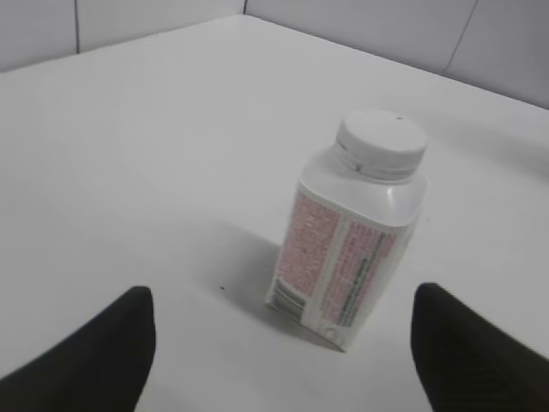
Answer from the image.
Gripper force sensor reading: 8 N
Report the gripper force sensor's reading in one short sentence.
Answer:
The gripper force sensor reads 8 N.
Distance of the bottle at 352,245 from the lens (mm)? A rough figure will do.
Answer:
214 millimeters
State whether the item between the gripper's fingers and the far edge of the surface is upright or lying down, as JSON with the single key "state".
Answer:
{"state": "upright"}
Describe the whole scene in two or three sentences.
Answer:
A white bottle with a white cap and a label with pinkish-red panels stands on a plain, pale surface. Two dark gripper fingers reach in from the bottom corners of the picture. The rest of the surface is mostly empty, with a soft shadow beside the bottle.
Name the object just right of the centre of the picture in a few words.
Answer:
A white bottle with a label
